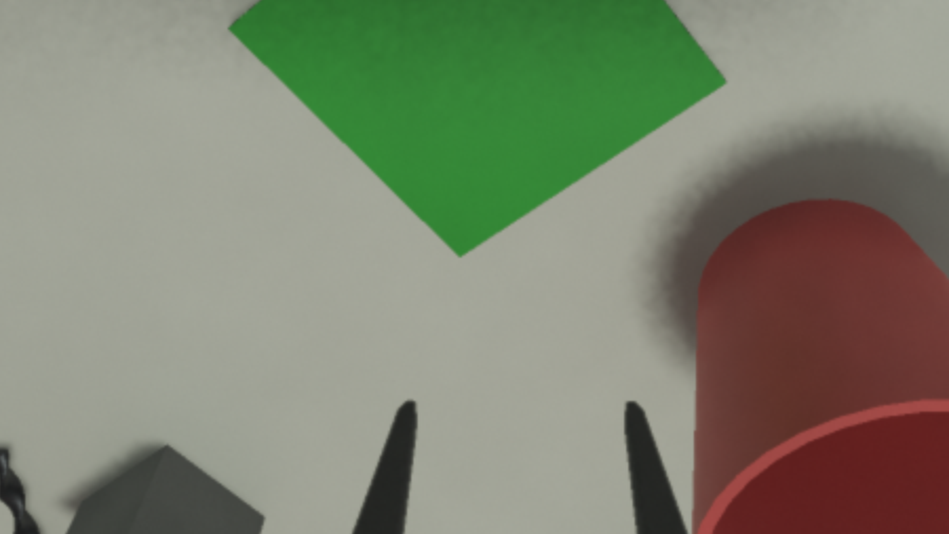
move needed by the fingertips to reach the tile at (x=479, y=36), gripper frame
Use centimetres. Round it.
left 1cm, up 1cm and forward 12cm

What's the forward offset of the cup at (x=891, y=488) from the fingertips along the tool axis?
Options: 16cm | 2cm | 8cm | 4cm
8cm

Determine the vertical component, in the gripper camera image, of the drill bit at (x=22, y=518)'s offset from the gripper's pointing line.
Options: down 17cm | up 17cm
down 17cm

